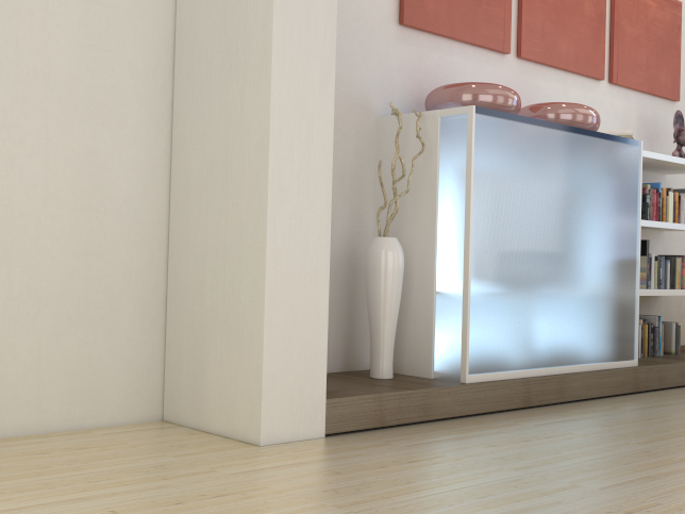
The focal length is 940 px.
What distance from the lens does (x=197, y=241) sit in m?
4.16

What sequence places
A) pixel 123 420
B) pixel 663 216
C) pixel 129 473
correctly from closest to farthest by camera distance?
1. pixel 129 473
2. pixel 123 420
3. pixel 663 216

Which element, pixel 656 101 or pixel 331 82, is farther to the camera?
pixel 656 101

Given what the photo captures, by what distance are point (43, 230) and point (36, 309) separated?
0.33m

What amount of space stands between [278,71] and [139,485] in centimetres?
173

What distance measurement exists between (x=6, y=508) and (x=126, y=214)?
1.70m

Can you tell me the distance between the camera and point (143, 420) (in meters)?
4.25

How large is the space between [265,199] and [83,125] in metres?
0.89

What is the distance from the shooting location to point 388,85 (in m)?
5.30

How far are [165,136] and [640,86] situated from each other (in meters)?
4.22

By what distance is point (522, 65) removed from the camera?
20.2ft

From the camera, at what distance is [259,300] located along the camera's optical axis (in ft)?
12.6

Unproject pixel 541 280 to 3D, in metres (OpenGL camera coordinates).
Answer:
(1.09, -0.13, -5.17)

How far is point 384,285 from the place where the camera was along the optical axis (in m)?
4.77

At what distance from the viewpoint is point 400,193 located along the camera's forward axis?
5.09 meters

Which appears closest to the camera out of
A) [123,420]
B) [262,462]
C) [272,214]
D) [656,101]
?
[262,462]

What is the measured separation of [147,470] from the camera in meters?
3.30

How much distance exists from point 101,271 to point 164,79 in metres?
0.93

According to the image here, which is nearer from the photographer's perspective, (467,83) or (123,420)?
(123,420)

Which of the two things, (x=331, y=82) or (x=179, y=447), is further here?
(x=331, y=82)

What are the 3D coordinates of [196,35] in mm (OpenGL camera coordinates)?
(-657, 993, -4206)

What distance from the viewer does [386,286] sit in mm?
4765

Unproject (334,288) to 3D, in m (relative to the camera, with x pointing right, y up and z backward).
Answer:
(-0.04, -0.17, -5.04)
